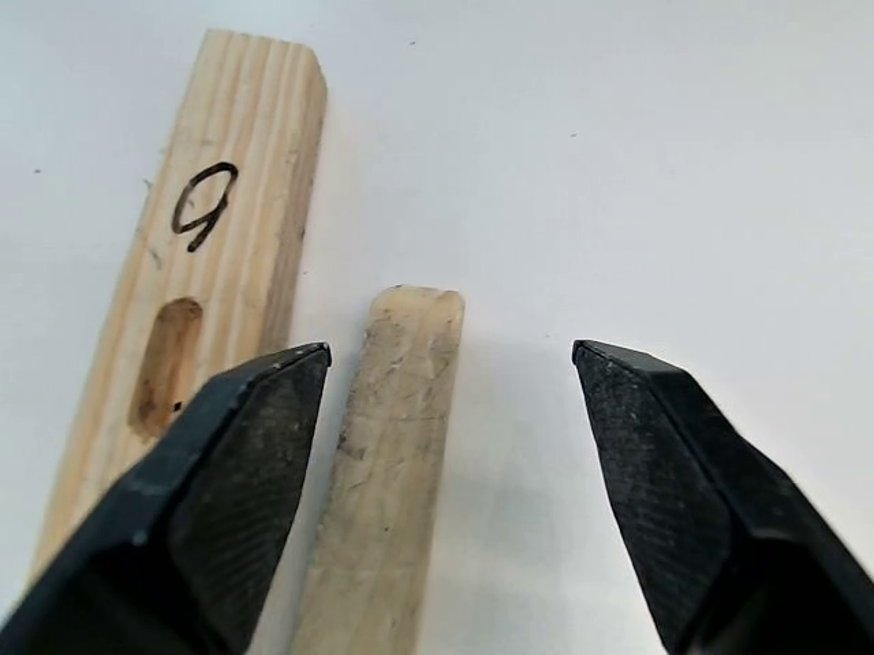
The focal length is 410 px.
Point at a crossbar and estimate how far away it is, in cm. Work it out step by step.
Position in the image: (395, 456)
Endpoints: (334, 466), (439, 484)
Apparent size = sqrt((439 - 334)**2 + (484 - 466)**2) = 107 px
Real size ~ 2.6 cm
Distance = focal length * real size / apparent size = 410 * 2.6 / 107 = 10.0 cm
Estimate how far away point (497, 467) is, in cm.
11.2
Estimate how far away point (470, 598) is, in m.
0.103
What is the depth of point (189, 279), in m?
0.114
